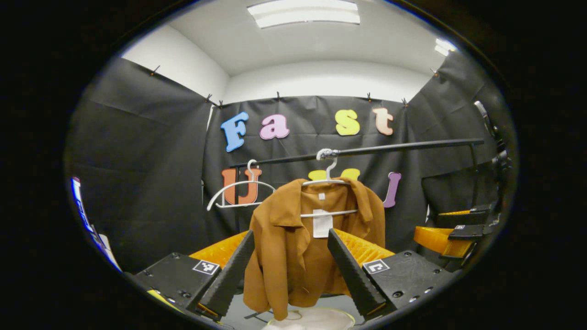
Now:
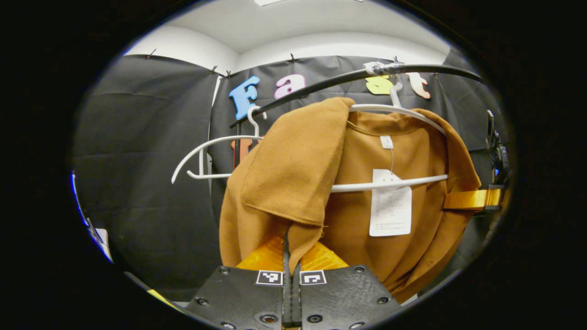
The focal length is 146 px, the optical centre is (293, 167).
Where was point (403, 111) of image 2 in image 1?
[329, 182]
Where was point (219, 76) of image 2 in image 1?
[212, 105]
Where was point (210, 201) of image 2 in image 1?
[203, 219]
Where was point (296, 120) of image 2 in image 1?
[280, 192]
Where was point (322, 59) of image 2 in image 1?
[303, 100]
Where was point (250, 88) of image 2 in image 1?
[240, 123]
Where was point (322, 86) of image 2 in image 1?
[293, 160]
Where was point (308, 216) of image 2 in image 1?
[283, 224]
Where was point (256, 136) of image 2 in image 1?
[252, 181]
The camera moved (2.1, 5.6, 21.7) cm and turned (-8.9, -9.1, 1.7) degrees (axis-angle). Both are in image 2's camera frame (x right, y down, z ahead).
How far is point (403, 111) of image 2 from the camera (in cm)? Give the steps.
Same point in image 1: (329, 182)
Lens distortion: too large to triangulate
Estimated depth ≈ 11.8 cm
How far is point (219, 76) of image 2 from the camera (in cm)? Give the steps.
Same point in image 1: (212, 105)
Lens distortion: too large to triangulate
Estimated depth ≈ 89.0 cm
